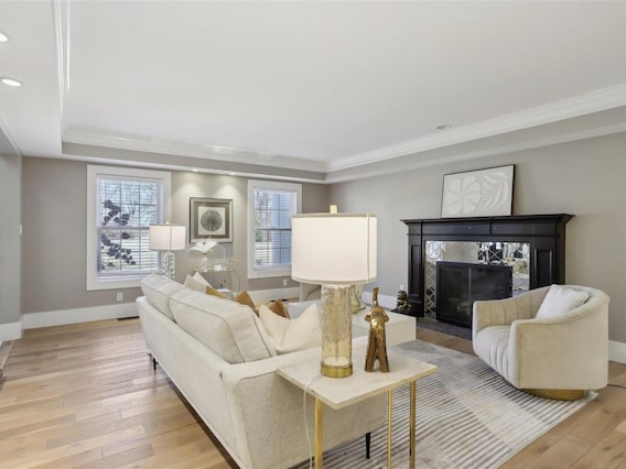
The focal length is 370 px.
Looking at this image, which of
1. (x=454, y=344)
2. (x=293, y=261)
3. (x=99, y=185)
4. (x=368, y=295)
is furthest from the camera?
(x=368, y=295)

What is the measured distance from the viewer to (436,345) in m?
3.99

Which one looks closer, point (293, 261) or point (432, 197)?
point (293, 261)

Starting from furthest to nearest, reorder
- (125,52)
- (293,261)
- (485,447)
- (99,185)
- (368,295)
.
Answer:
(368,295)
(99,185)
(125,52)
(485,447)
(293,261)

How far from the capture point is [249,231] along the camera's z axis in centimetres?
626

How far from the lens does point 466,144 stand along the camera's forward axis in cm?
440

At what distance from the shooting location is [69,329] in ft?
14.7

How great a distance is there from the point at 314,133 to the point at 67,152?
9.87ft

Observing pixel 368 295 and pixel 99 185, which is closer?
pixel 99 185

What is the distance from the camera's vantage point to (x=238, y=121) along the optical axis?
4.10 metres

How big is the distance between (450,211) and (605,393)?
2.62 m

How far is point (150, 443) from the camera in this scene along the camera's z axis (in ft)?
6.93

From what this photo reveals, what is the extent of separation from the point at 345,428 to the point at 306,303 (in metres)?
2.34

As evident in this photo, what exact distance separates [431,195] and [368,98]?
2.34 metres

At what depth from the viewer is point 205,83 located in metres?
3.04

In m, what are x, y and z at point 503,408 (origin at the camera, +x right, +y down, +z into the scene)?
(1.30, 1.20, 2.55)

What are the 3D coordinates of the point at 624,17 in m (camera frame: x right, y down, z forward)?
(1.80, -1.26, 2.17)

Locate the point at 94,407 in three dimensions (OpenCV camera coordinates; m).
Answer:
(-1.52, 1.21, 2.52)

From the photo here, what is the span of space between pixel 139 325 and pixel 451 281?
4144mm

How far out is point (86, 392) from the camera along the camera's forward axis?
2758 mm

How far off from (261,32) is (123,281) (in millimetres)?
4163

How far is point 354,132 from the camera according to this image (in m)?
4.57

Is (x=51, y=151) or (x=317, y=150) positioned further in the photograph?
(x=317, y=150)
